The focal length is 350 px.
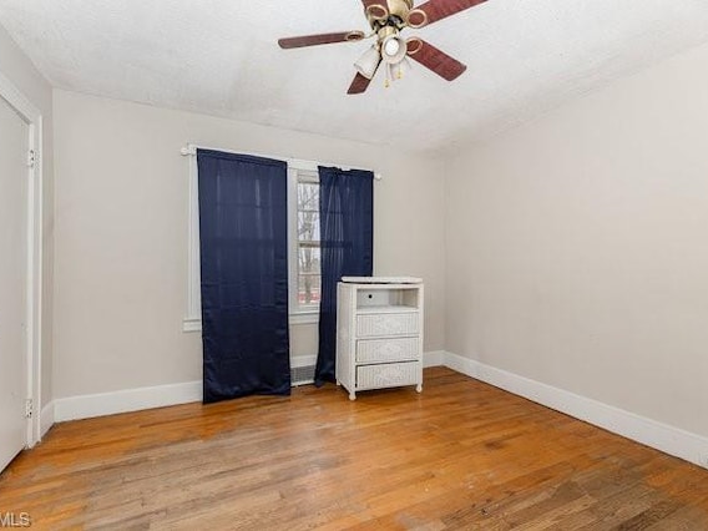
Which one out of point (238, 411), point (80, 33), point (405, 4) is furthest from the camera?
point (238, 411)

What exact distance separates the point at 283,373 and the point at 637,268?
112 inches

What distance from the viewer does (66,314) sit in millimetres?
2564

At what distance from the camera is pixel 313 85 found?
2.55 metres

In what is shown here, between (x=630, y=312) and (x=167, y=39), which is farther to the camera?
(x=630, y=312)

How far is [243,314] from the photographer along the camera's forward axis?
121 inches

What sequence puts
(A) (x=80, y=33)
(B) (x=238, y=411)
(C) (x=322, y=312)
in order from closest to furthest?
1. (A) (x=80, y=33)
2. (B) (x=238, y=411)
3. (C) (x=322, y=312)

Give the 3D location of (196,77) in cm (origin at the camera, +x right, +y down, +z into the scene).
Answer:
(-112, -132, 243)

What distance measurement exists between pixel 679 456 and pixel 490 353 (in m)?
1.52

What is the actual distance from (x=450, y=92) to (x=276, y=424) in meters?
2.82

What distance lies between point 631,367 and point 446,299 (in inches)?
73.7

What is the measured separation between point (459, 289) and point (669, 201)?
198 centimetres

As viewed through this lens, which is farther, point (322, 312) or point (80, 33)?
point (322, 312)

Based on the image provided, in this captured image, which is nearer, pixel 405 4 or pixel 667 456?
pixel 405 4

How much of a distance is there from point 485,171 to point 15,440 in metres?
4.25

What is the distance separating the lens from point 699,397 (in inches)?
86.3

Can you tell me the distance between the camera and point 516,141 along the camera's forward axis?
3322 mm

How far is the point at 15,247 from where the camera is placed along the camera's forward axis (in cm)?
199

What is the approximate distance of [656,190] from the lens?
2381mm

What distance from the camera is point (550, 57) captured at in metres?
2.25

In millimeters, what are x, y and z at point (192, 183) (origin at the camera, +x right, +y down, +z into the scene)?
(-1398, -703, 2966)

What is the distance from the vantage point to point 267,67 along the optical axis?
2320 millimetres

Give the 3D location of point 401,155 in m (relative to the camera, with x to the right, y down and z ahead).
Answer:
(0.53, -1.23, 3.94)
